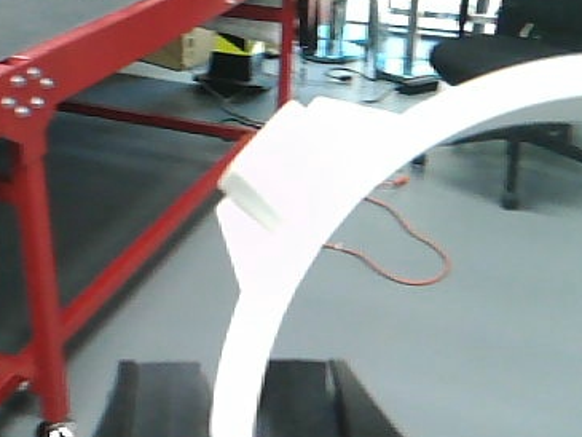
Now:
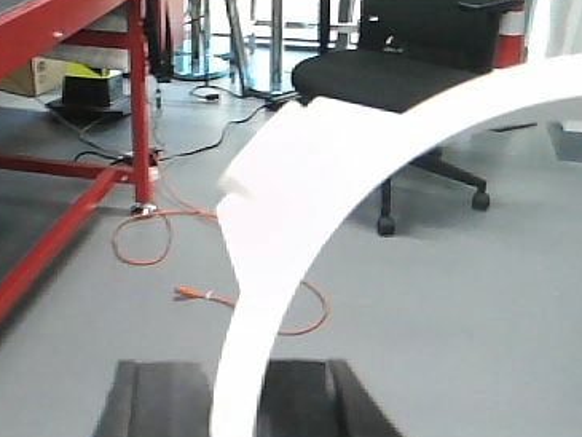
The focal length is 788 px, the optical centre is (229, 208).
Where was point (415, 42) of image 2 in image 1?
[553, 30]
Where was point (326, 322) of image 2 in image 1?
[447, 278]
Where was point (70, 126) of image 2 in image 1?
[216, 96]
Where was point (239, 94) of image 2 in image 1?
[372, 77]
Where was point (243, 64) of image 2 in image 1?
[376, 50]
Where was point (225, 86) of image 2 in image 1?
[358, 69]
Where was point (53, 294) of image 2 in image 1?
[201, 234]
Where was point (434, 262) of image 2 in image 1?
[555, 236]
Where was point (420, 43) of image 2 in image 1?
[558, 32]
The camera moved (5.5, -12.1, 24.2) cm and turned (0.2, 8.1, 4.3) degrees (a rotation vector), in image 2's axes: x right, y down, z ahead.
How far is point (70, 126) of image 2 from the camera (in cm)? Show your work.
In image 1: (216, 96)
Lens distortion: small
Corrected for the turn = (216, 96) rotated by (-0.2, -8.1, -4.3) degrees = (95, 103)
Shift in x = 95 − 70 = 25 px
Pixels from centre = 95 − 229 = -134 px
Depth = (focal length × move right − pixels from centre × move ahead) / shift = (788 × 5.5 − (-134) × 24.2) / 25 = (4334 − (-3242.8)) / 25 = 7576.8 / 25 = 303.1 cm
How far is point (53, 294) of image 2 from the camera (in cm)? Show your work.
In image 1: (201, 234)
Lens distortion: small
Corrected for the turn = (201, 234) rotated by (-0.2, -8.1, -4.3) degrees = (90, 243)
Shift in y = 243 − 294 = -51 px
Pixels from centre = 243 − 208 = 35 px
Depth = (focal length × move down − pixels from centre × move ahead) / shift = (788 × (-12.1) − 35 × 24.2) / (-51) = (-9534.8 − 847) / (-51) = -10381.8 / (-51) = 203.6 cm
